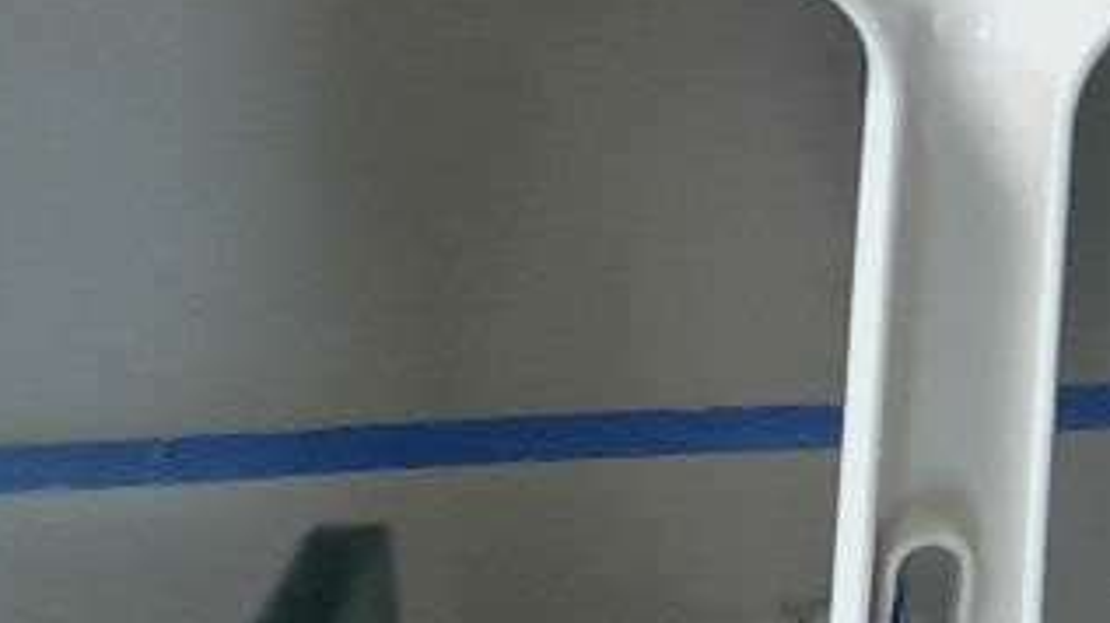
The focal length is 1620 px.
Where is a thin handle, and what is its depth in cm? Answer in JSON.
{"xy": [971, 78], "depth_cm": 24.5}
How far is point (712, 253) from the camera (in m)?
0.30
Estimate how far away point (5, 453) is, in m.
0.29
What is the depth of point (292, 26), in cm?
28.2
